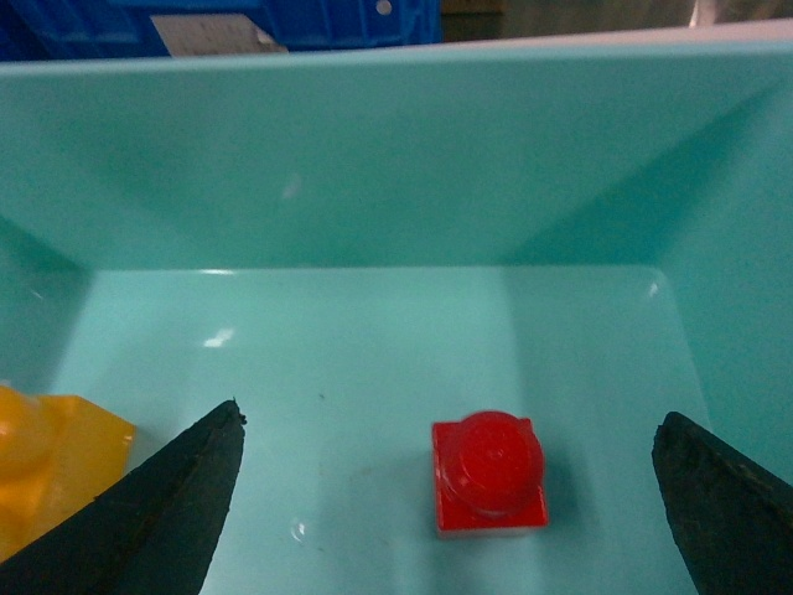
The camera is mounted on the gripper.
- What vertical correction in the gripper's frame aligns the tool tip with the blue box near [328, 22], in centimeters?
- Up: 7.1 cm
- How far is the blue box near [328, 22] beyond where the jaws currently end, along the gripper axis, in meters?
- Approx. 0.323 m
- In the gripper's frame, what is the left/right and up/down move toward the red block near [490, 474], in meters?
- Right: 0.012 m and down: 0.026 m
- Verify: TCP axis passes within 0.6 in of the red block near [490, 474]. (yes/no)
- No
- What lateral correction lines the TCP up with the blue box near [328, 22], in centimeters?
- Left: 6.7 cm
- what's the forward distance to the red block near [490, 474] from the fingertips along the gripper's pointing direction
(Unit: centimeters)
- Approx. 0.9 cm
